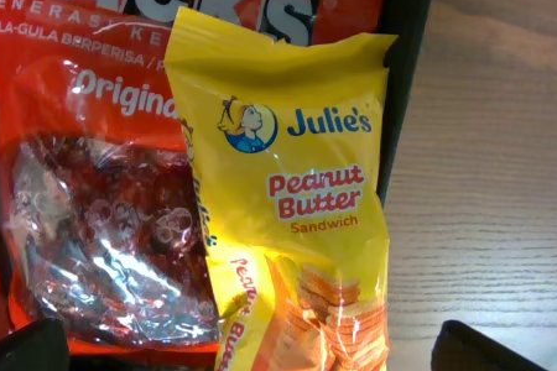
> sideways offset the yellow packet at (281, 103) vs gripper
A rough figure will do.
Maybe 1 centimetre right.
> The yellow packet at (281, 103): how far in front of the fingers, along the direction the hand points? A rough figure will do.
I'd say 2 centimetres.
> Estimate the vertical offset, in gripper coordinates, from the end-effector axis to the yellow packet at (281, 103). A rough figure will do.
It's 5 centimetres up.
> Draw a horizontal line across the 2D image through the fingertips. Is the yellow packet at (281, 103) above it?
Yes.
